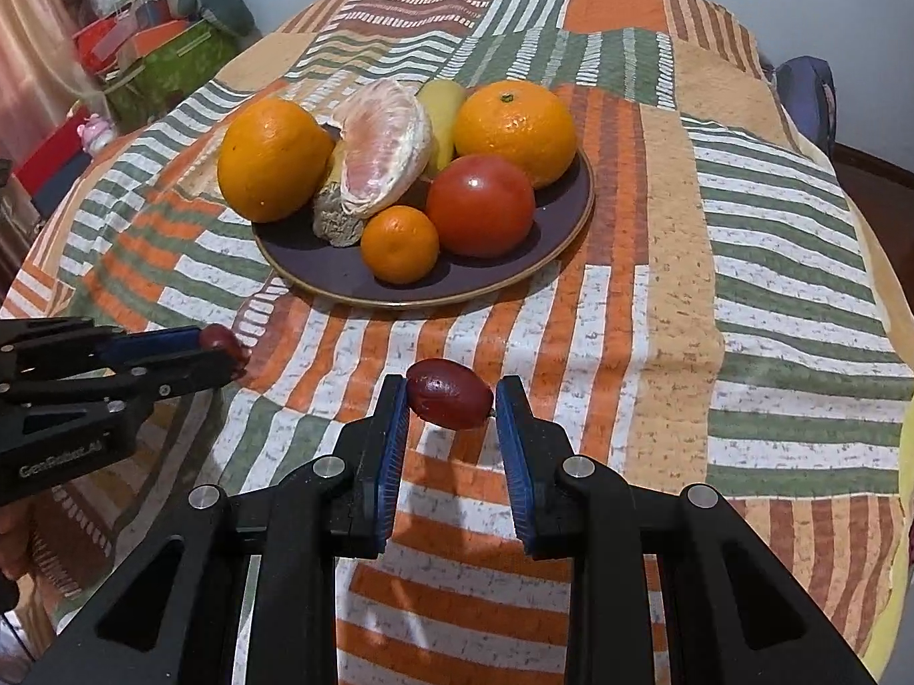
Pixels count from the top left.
Determine the physical width of the red tomato seen at (480, 201).
0.047 meters.
What is the depth value of the red tomato seen at (480, 201)?
0.168 meters.
How far away does the striped bedspread seen at (725, 330) sit from the point where this was shot?
0.146 meters.
